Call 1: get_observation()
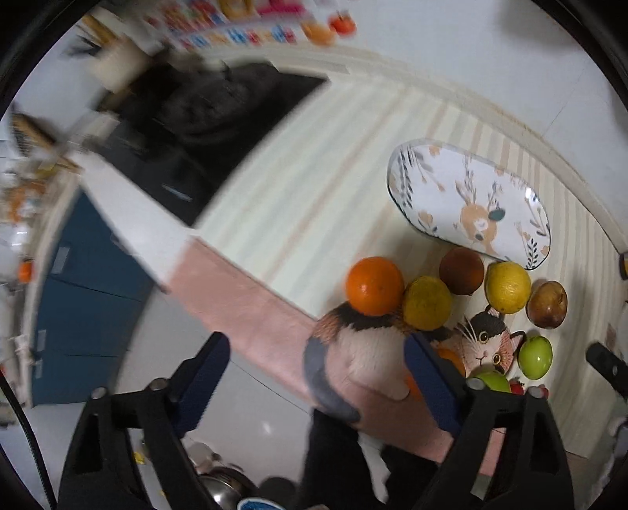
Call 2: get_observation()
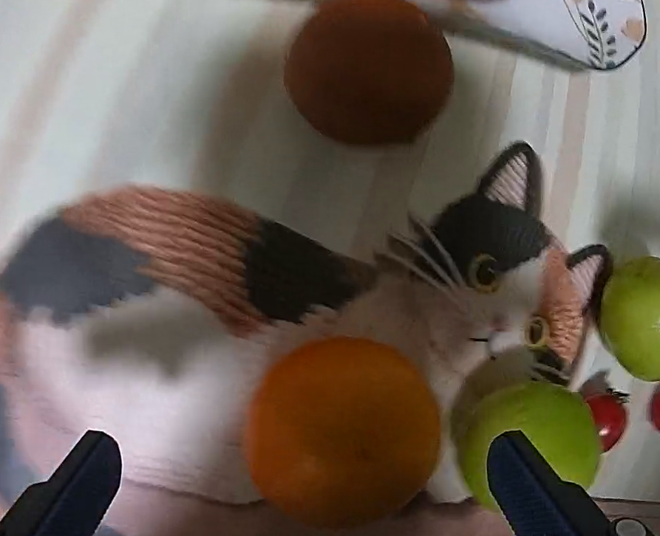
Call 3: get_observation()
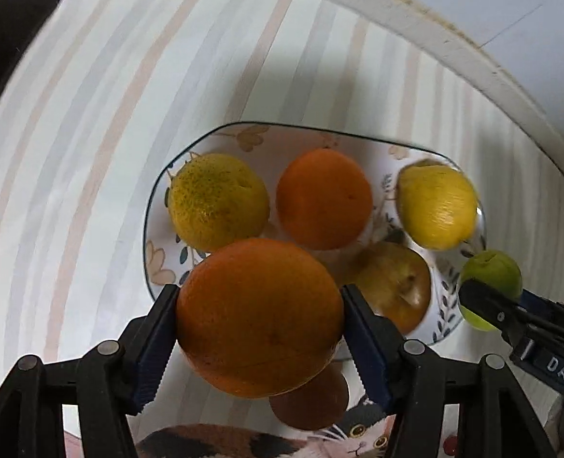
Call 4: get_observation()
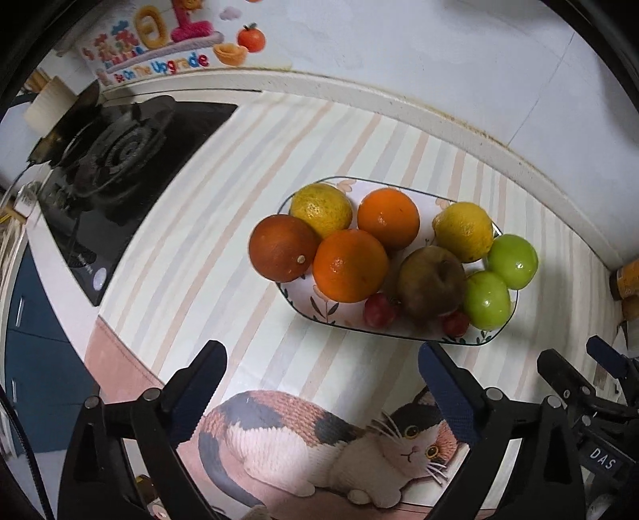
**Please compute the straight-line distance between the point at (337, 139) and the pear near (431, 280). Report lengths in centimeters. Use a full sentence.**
As the crow flies, the point at (337, 139) to the pear near (431, 280) is 24.0cm.

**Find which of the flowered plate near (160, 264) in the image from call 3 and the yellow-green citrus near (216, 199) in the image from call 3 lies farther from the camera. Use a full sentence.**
Between the flowered plate near (160, 264) in the image from call 3 and the yellow-green citrus near (216, 199) in the image from call 3, the more distant from the lens is the flowered plate.

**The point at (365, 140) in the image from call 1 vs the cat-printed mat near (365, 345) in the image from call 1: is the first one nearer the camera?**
Nope

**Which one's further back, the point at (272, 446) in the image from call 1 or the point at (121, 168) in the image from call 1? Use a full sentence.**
Of the point at (272, 446) in the image from call 1 and the point at (121, 168) in the image from call 1, the more remote from the camera is the point at (272, 446) in the image from call 1.

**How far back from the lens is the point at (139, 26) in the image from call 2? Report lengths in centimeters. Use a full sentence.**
Seen from the camera, the point at (139, 26) in the image from call 2 lies at a depth of 14.9cm.

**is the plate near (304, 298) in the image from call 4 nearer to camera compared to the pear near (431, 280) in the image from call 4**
Nope

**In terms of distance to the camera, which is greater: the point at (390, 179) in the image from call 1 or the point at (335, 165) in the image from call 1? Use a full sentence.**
Seen from the camera, of the point at (390, 179) in the image from call 1 and the point at (335, 165) in the image from call 1 the further one is the point at (335, 165) in the image from call 1.

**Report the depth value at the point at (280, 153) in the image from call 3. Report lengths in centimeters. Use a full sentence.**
The point at (280, 153) in the image from call 3 appears at a camera distance of 19.7cm.

